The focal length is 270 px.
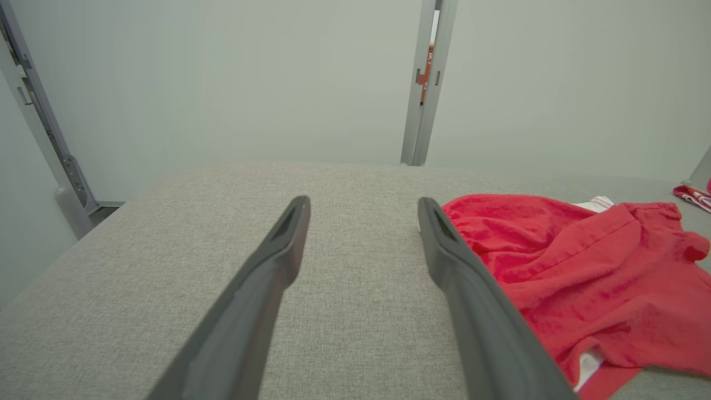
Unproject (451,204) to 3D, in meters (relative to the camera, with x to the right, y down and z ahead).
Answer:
(0.100, 0.015, 0.286)

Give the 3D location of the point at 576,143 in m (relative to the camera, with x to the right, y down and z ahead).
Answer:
(0.658, -0.143, 0.792)

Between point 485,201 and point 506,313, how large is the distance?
26.2cm

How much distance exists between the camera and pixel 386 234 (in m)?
0.303

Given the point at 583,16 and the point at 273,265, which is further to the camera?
the point at 583,16

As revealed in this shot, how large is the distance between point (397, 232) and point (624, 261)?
0.211 m

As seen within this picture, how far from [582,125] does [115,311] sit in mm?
1061

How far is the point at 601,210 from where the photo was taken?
0.364 metres

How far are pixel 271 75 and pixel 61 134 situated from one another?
0.650m

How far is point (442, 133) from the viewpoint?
2.529 feet

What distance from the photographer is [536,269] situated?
232mm

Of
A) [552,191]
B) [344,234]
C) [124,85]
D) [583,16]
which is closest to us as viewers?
[344,234]

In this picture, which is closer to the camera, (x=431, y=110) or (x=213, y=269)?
(x=213, y=269)

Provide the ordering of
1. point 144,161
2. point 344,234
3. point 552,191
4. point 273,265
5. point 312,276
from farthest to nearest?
point 144,161
point 552,191
point 344,234
point 312,276
point 273,265

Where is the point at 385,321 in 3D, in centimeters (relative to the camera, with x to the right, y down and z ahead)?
(2.3, 10.6, 21.7)

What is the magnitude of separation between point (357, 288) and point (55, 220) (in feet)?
2.488

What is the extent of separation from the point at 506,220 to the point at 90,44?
968 mm

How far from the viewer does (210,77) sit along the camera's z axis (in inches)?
26.71

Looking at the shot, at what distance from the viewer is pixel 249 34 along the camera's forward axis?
2.087ft

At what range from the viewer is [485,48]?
664 mm

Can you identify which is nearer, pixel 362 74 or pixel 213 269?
pixel 213 269

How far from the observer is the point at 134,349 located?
19.0cm

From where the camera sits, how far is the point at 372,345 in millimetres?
202
